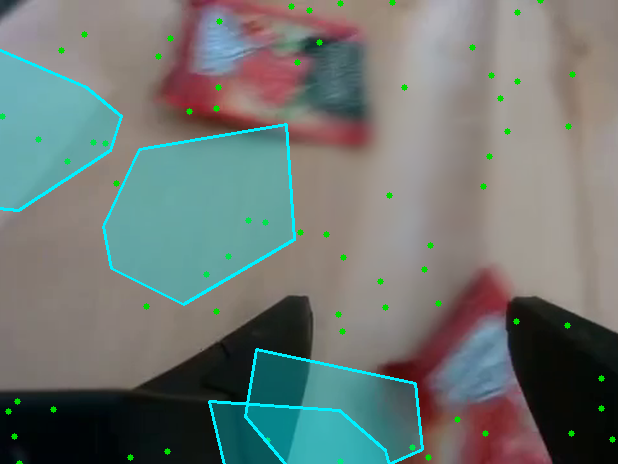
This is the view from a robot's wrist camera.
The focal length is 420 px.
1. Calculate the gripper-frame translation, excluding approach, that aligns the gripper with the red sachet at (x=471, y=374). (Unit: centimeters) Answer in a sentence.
1.7 cm to the right and 1.9 cm down should do it.
